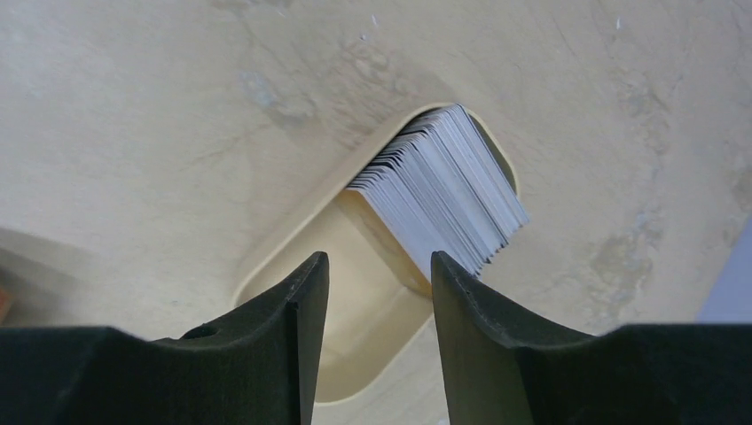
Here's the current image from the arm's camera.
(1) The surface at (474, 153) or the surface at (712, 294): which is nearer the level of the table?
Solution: The surface at (712, 294)
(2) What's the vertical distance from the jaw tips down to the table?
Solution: About 10.3 centimetres
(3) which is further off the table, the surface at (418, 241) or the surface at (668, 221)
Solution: The surface at (418, 241)
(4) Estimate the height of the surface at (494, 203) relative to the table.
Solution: About 5.9 centimetres
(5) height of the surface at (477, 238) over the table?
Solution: About 6.0 centimetres
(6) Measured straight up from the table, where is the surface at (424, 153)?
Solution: About 5.9 centimetres
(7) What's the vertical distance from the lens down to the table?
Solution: About 23.8 centimetres
